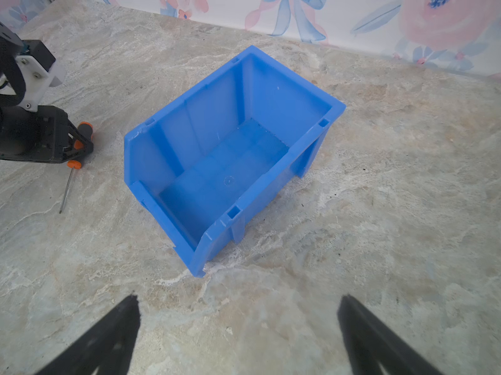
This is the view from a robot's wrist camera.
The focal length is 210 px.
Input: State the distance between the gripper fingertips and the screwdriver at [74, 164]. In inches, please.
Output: ~14.9 inches
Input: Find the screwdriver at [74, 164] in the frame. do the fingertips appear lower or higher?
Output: lower
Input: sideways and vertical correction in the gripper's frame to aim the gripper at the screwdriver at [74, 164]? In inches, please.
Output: left: 10.5 inches, down: 1.5 inches
